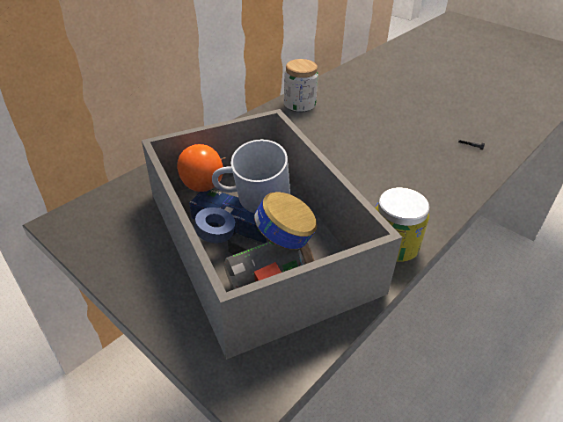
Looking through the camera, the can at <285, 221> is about 64.7cm away.
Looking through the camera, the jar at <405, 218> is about 71.9cm away.
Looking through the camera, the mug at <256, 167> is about 83.3cm away.
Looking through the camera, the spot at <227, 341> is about 61.7cm away.
